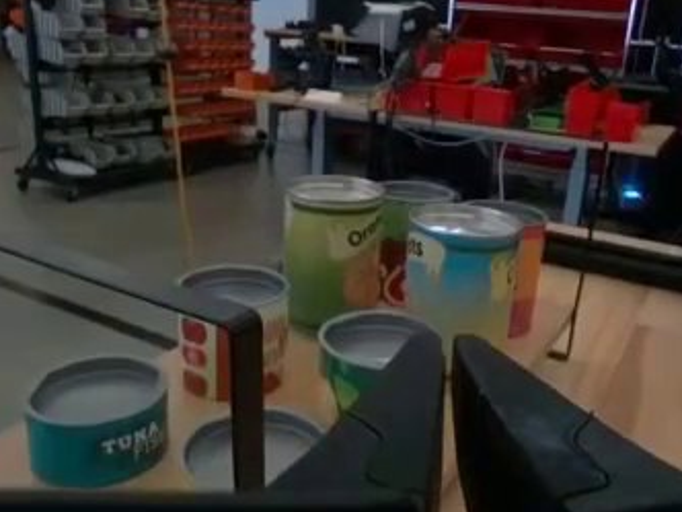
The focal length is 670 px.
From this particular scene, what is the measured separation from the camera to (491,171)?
316.9 centimetres

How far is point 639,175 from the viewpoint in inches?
116.90

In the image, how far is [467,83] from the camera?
9.158 ft

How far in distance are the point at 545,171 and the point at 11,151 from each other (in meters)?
3.642

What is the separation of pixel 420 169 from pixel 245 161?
2.002 m

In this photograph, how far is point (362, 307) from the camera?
0.454m

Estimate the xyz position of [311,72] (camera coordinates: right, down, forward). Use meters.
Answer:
(-0.144, -0.928, 3.399)

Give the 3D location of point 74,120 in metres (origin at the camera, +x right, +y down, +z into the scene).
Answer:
(-1.694, -0.870, 4.405)

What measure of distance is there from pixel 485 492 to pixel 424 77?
115.13 inches

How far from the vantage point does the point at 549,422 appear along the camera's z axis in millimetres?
72

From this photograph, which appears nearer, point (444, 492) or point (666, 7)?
point (444, 492)

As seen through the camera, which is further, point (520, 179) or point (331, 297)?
point (520, 179)

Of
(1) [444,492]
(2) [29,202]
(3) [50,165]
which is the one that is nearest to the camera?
(1) [444,492]

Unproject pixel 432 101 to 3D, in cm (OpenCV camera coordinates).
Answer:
(39.5, -65.8, 282.0)

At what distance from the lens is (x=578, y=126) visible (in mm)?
2586

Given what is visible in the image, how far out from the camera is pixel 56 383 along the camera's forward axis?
1.106 feet

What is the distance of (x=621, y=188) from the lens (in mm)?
3029

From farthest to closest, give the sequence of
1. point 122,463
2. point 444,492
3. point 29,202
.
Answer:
point 29,202, point 444,492, point 122,463

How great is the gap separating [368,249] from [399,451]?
37.6cm

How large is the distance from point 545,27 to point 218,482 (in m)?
5.101

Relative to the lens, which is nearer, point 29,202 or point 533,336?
point 533,336

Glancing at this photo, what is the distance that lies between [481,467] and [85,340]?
95.40 inches

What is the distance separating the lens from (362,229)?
1.422 ft
